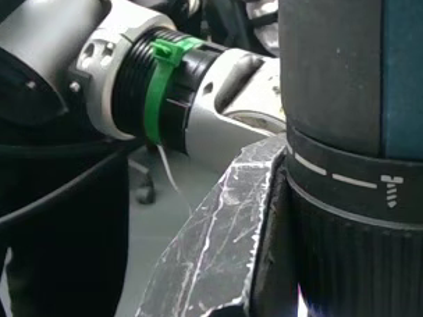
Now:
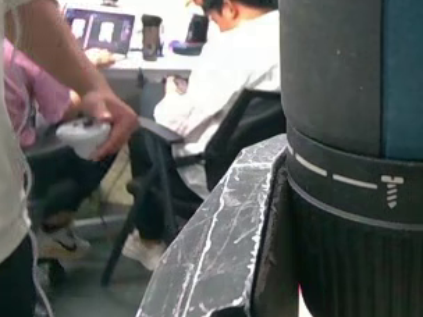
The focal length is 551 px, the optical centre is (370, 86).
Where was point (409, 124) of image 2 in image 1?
moved
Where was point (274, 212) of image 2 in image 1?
on the gripper
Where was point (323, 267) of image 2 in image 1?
on the gripper
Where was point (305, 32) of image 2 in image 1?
on the gripper
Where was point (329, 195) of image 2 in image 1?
on the gripper
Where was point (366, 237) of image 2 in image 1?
on the gripper
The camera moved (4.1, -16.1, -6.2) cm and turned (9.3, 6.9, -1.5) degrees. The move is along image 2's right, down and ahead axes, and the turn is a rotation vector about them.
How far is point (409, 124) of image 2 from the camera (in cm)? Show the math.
In image 1: it moved, so can't triangulate
Estimated depth ≈ 6.8 cm
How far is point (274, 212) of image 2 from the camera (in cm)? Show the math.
In image 1: it moves with the camera, so can't triangulate
Estimated depth ≈ 7.1 cm
